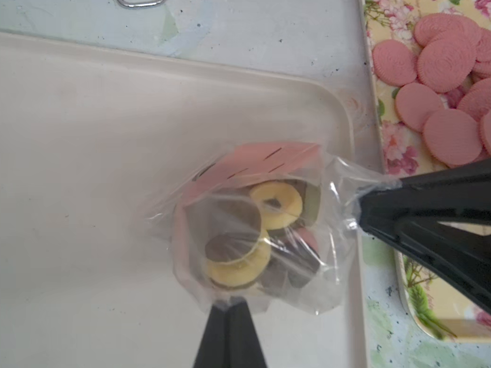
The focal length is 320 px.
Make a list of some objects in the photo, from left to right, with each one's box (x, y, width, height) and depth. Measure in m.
- pink round slice: [372, 40, 45, 47], 0.283 m
- pink round slice: [395, 83, 49, 49], 0.272 m
- pink round slice: [413, 13, 52, 34], 0.299 m
- pink round slice: [417, 32, 58, 61], 0.278 m
- pink round slice: [455, 15, 27, 31], 0.292 m

